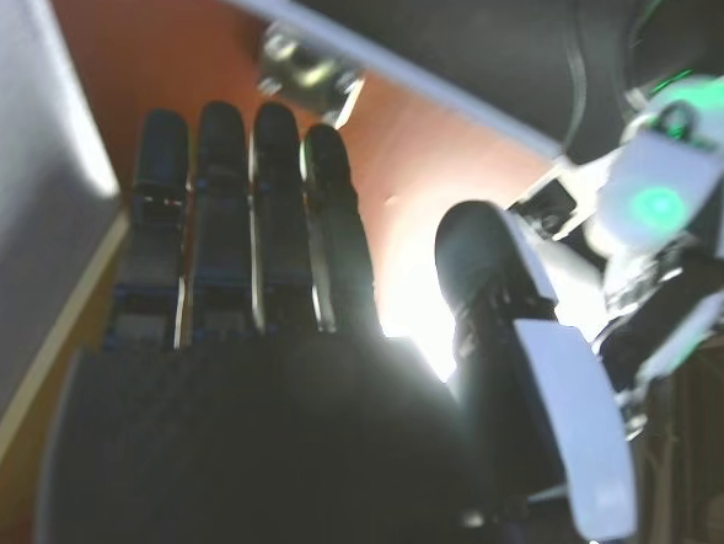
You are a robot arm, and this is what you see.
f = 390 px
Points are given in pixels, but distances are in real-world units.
Query: Calculate the distance from the spot at (x=35, y=352) to the spot at (x=445, y=110). Round it. Don't use digits.
Result: thirty-four centimetres
Query: how far between the spot at (x=207, y=53) and the spot at (x=63, y=246)
Round it. Don't use digits.
Result: nineteen centimetres
Query: Under 36 centimetres from the camera, the spot at (x=207, y=53)? (Y/N)
Result: Y
Query: How far does the camera sit from the spot at (x=465, y=153)? Round it. Don't use digits.
Result: eighteen centimetres
Query: Looking at this photo, what's the depth of the spot at (x=35, y=352)? Round it. Don't use digits.
Result: twenty-nine centimetres
Query: The spot at (x=669, y=176) is how far from the camera? Round it. Don't use digits.
Result: thirteen centimetres
Query: Could you figure out which of the spot at (x=68, y=187) and the spot at (x=445, y=110) is farther away?
Result: the spot at (x=68, y=187)
